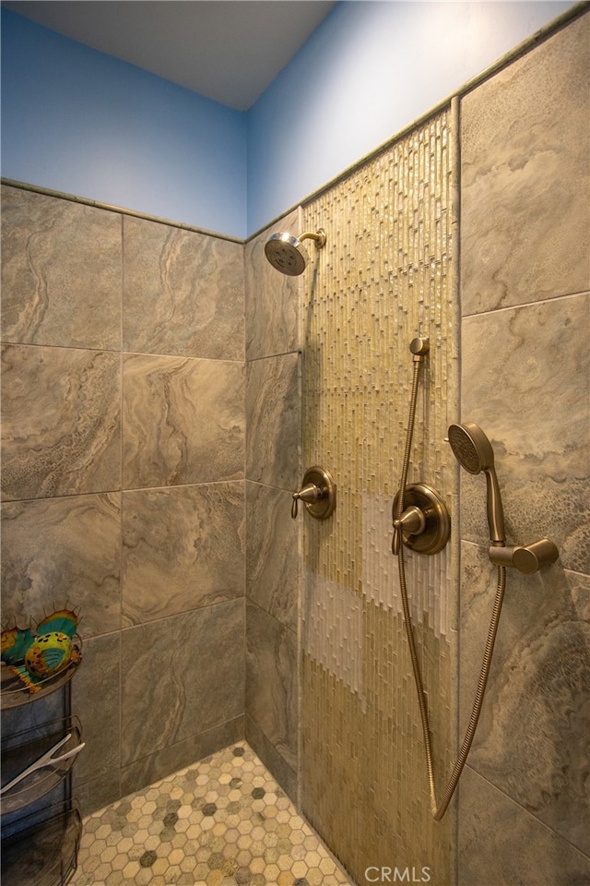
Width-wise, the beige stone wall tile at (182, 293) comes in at 500 mm.
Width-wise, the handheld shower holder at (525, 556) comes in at 45 mm.
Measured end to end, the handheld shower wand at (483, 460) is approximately 272 mm.
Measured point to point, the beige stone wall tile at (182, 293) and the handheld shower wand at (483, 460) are 1032 mm apart.
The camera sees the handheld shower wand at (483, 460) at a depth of 875 mm.
